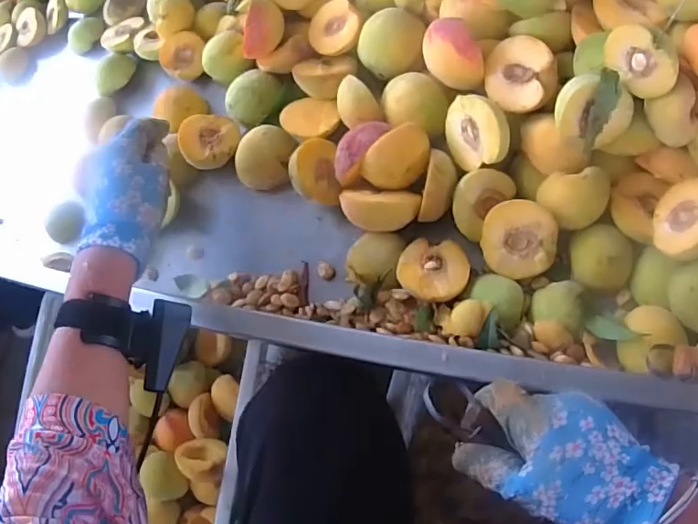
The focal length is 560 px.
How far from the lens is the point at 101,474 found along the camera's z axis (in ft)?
1.02

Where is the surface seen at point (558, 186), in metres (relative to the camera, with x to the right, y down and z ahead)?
(0.160, -0.056, 0.405)

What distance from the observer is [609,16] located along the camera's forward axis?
1.220 feet

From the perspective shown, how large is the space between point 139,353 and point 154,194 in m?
0.12

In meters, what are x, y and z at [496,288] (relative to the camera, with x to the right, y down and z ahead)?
(0.112, 0.020, 0.417)

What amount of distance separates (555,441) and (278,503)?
0.754ft

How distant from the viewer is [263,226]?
0.53m

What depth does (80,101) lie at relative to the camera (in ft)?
2.19

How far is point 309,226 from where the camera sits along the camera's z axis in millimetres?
509

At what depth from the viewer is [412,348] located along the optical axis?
39.6 centimetres

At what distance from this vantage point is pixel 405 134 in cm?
43.9

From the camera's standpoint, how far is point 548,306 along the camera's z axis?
397mm

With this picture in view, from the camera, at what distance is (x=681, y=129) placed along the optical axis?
34.5 centimetres

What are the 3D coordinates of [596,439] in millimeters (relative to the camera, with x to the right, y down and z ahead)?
(146, 102, 295)
